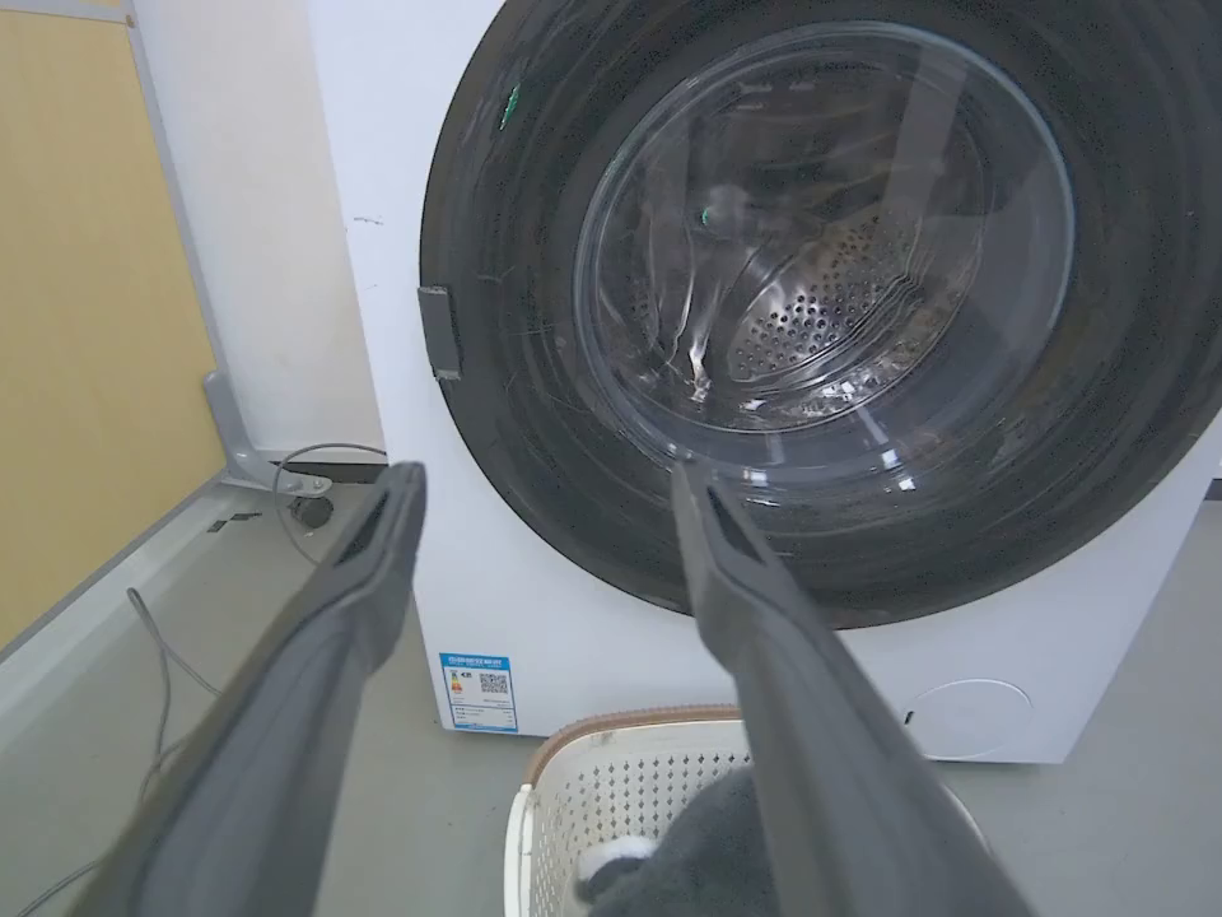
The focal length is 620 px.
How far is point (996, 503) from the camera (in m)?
0.408
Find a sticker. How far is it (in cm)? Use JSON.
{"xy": [474, 673], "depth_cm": 60.0}
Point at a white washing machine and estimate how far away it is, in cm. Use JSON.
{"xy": [853, 246], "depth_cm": 41.4}
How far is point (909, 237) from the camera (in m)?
0.403
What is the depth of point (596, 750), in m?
0.508
